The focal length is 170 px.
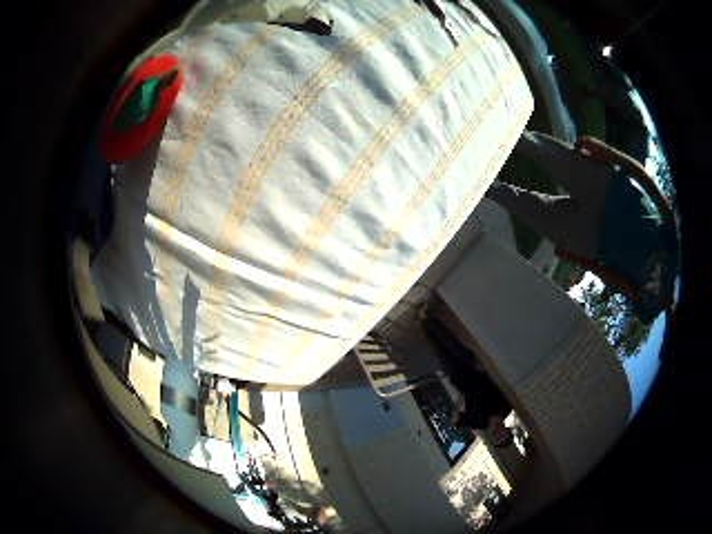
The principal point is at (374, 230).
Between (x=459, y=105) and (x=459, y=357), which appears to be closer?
(x=459, y=105)

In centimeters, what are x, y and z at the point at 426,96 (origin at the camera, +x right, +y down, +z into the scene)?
(4.7, -12.9, 10.9)

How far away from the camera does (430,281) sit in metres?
1.597

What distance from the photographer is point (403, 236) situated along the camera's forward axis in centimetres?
17.8

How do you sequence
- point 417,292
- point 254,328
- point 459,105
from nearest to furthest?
point 459,105 < point 254,328 < point 417,292

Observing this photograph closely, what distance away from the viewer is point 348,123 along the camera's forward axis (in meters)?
0.104

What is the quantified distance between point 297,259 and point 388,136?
0.132 metres

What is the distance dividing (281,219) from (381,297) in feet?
0.508

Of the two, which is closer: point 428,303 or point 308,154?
point 308,154

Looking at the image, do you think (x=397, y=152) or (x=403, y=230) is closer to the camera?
(x=397, y=152)

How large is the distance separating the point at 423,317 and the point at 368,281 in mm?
1928

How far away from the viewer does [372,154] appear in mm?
123

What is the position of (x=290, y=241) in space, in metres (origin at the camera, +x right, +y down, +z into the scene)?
(-0.070, -0.005, 0.135)

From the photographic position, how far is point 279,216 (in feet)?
0.398

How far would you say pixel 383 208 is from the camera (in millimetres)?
152

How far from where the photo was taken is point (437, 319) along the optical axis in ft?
5.830

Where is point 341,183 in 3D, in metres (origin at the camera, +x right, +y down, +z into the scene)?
(-0.024, -0.050, 0.127)

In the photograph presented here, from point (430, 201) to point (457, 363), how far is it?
1.862 metres

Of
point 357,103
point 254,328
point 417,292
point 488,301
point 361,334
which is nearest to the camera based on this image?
point 357,103

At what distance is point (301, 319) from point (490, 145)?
0.315 meters

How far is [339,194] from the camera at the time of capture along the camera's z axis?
0.131 meters

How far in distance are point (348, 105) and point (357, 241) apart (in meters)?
0.115

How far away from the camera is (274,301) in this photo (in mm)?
159
